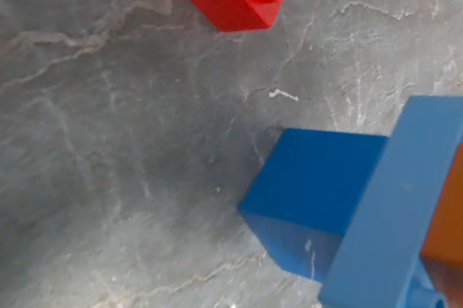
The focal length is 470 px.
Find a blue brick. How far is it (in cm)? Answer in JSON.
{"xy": [298, 205], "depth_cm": 13.2}
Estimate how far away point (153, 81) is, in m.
0.12
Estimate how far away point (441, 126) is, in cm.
12.5
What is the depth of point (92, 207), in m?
0.10
